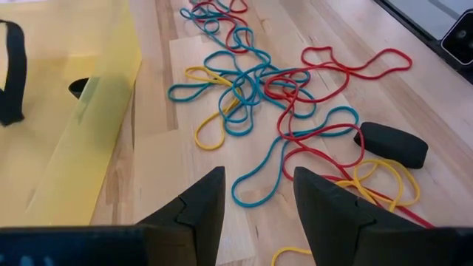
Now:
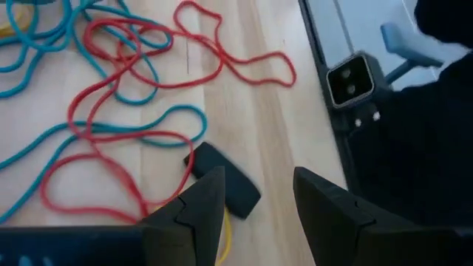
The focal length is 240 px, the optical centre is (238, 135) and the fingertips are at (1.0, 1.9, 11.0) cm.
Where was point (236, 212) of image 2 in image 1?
[412, 165]
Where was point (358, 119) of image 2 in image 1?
out of view
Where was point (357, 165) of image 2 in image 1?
out of view
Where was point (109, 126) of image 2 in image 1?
[301, 132]
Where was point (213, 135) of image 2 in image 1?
[366, 119]
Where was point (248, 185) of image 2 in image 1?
[415, 140]
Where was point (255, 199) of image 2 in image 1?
[424, 150]
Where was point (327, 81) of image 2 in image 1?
[444, 49]
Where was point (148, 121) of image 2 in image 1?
[320, 123]
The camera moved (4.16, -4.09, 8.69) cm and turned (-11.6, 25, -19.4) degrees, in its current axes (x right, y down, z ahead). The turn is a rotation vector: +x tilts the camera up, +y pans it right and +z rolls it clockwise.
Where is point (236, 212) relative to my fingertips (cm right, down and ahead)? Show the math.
In image 1: (412, 165)
Lens distortion: small
With the camera's turn undone = (412, 165) rotated by (11.6, -25, 19.4) degrees = (276, 145)
Disparity in y = 145 - 212 = -67 px
Pixels from centre = 145 - 135 = 10 px
Depth = (focal length * move down - pixels from centre * move ahead) / disparity = (240 * (-4.09) - 10 * 8.69) / (-67) = (-981.6 - 86.9) / (-67) = -1068.5 / (-67) = 15.9 cm
Right of the camera = (x - centre x) * depth / focal length = (236 - 238) * 15.9 / 240 = -0.1 cm
Down from the camera = (y - centre y) * depth / focal length = (212 - 135) * 15.9 / 240 = 5.1 cm
Offset = (right, down, depth) - fingertips = (-0.1, 5.1, 15.9) - (1.0, 1.9, 11.0) = (-1.1, 3.2, 4.9) cm
Would closing now pinch that exact spot? no
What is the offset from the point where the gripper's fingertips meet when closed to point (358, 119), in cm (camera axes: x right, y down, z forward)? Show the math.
In image 1: out of view, so can't triangulate
Depth ≈ 24.0 cm
Right of the camera = (x - centre x) * depth / focal length = (358 - 238) * 24.0 / 240 = 12.0 cm
Down from the camera = (y - centre y) * depth / focal length = (119 - 135) * 24.0 / 240 = -1.6 cm
Offset = (right, down, depth) - fingertips = (12.0, -1.6, 24.0) - (1.0, 1.9, 11.0) = (11.0, -3.5, 13.0) cm
Would closing now pinch that exact spot? no
